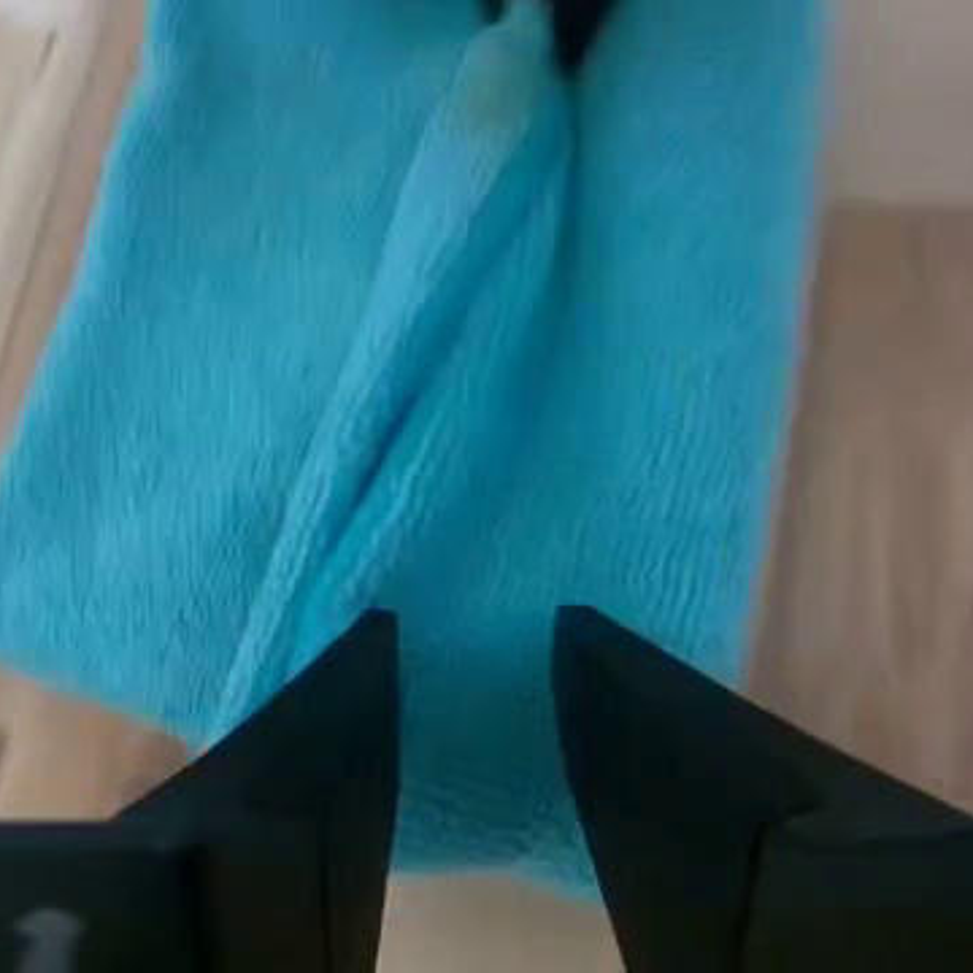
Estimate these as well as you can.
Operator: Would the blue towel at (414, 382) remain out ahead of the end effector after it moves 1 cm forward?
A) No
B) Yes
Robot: B
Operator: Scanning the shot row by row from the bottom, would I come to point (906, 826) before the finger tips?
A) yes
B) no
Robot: A
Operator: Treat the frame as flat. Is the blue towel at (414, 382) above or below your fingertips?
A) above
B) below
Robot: A
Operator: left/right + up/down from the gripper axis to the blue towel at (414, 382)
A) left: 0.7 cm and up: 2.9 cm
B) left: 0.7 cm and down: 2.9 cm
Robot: A
